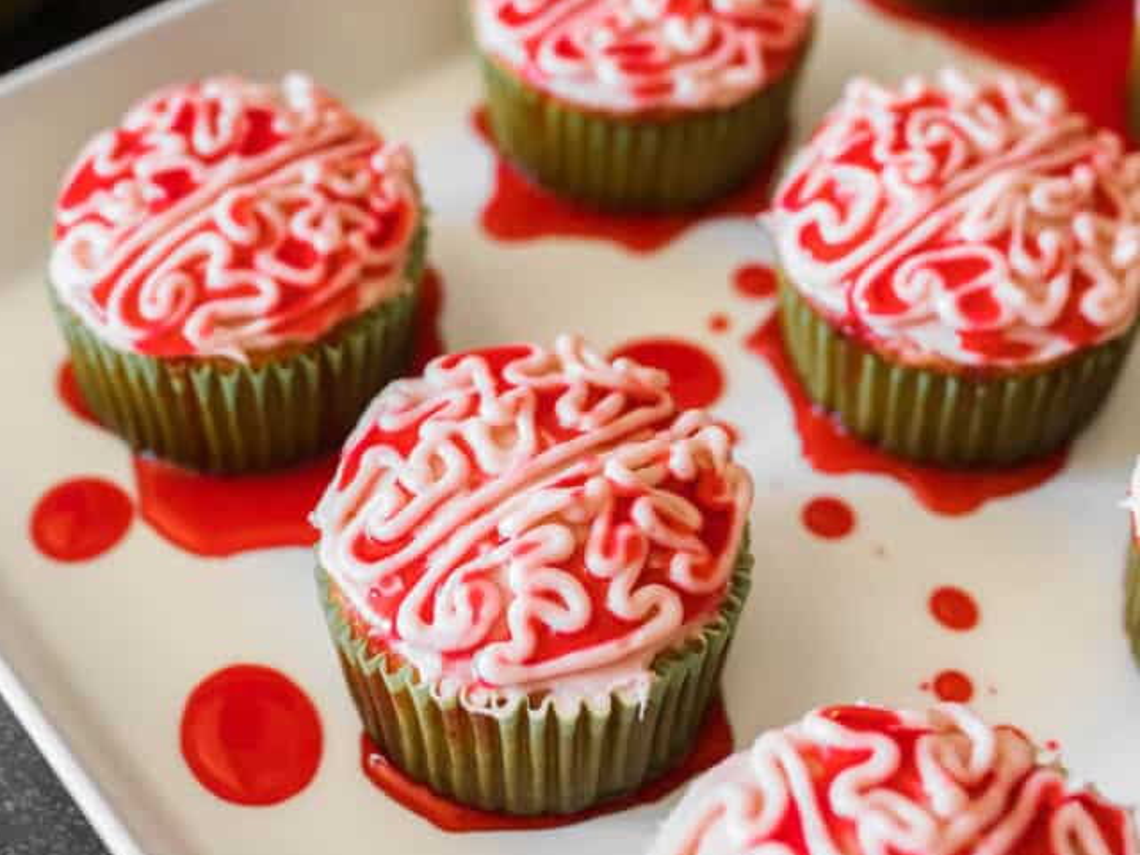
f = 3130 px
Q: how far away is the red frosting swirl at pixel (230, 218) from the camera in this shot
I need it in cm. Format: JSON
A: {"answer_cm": 53.7}
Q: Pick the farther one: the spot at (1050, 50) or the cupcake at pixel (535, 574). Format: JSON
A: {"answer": "spot at (1050, 50)"}
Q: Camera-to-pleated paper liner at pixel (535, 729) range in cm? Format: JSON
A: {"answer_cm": 48.1}
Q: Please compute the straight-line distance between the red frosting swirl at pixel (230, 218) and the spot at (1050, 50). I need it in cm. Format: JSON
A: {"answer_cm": 19.6}
